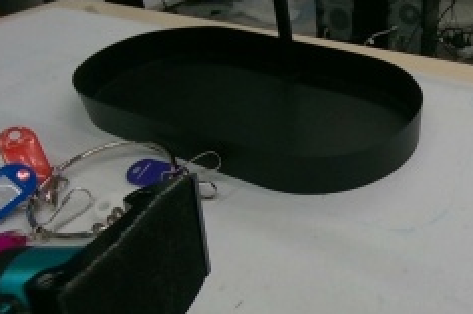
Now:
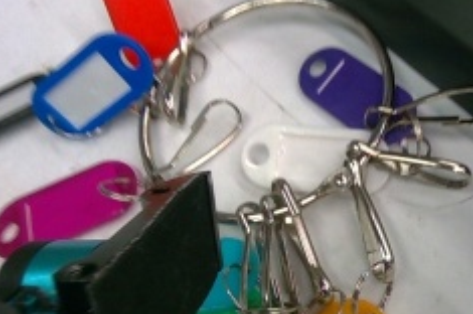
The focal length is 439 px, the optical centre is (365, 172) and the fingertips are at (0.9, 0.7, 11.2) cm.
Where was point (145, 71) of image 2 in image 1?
[32, 182]
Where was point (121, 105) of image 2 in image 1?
[13, 205]
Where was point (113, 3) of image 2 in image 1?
[11, 157]
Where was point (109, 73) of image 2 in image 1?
[8, 186]
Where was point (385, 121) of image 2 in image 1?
[170, 176]
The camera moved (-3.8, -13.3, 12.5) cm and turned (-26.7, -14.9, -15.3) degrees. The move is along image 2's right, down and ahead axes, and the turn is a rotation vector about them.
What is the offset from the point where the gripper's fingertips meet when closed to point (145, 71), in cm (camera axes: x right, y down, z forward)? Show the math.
Match in image 1: (32, 182)
Lens distortion: small
Without the rotation = (32, 182) rotated by (26.7, 14.9, 15.3) degrees = (189, -97)
Shift in y = -97 - 71 = -168 px
Pixels from centre = -97 - 172 = -269 px
Depth = (focal length * move down - pixels from centre * move ahead) / shift = (439 * (-13.3) - (-269) * 12.5) / (-168) = (-5838.7 - (-3362.5)) / (-168) = -2476.2 / (-168) = 14.7 cm
Right of the camera = (x - centre x) * depth / focal length = (145 - 365) * 14.7 / 439 = -7.4 cm
Down from the camera = (y - centre y) * depth / focal length = (71 - 172) * 14.7 / 439 = -3.4 cm
From the fingertips = (right, down, depth) - fingertips = (-7.4, -3.4, 14.7) - (0.9, 0.7, 11.2) = (-8.3, -4.1, 3.5) cm
Between the fingers? no
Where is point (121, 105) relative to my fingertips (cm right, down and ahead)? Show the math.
Match in image 1: (13, 205)
Lens distortion: small
Without the rotation = (13, 205) rotated by (26.7, 14.9, 15.3) degrees = (173, -75)
Shift in y = -75 - 105 = -180 px
Pixels from centre = -75 - 172 = -247 px
Depth = (focal length * move down - pixels from centre * move ahead) / shift = (439 * (-13.3) - (-247) * 12.5) / (-180) = (-5838.7 - (-3087.5)) / (-180) = -2751.2 / (-180) = 15.3 cm
Right of the camera = (x - centre x) * depth / focal length = (121 - 365) * 15.3 / 439 = -8.5 cm
Down from the camera = (y - centre y) * depth / focal length = (105 - 172) * 15.3 / 439 = -2.3 cm
From the fingertips = (right, down, depth) - fingertips = (-8.5, -2.3, 15.3) - (0.9, 0.7, 11.2) = (-9.4, -3.0, 4.1) cm
Between the fingers? no
